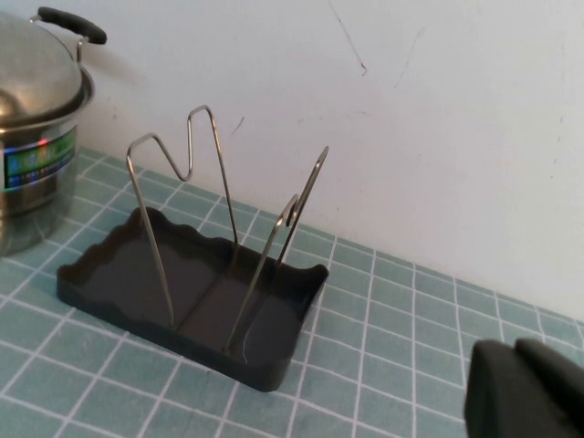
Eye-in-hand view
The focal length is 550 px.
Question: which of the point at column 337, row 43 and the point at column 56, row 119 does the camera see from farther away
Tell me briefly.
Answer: It would be the point at column 337, row 43.

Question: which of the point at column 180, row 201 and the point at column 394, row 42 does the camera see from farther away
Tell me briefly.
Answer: It would be the point at column 180, row 201.

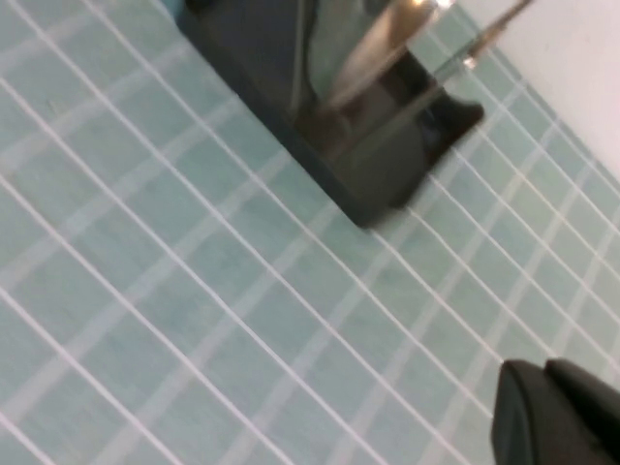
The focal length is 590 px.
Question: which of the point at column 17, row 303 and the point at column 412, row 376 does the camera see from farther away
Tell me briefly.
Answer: It would be the point at column 412, row 376.

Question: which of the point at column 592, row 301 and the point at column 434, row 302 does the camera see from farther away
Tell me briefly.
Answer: It would be the point at column 592, row 301.

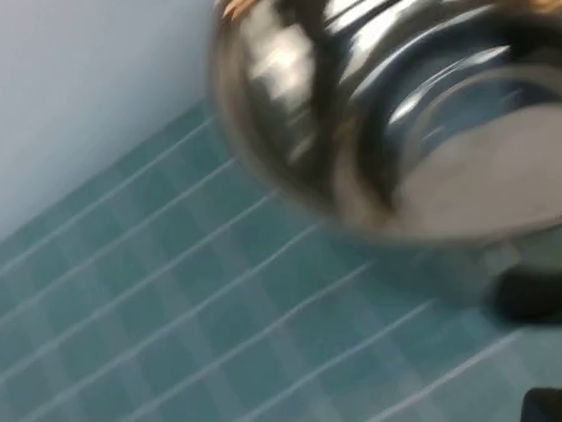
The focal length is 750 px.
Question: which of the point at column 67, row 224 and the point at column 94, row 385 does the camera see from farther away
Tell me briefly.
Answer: It would be the point at column 67, row 224.

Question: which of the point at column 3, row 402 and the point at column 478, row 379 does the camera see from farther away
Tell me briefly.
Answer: It would be the point at column 3, row 402.

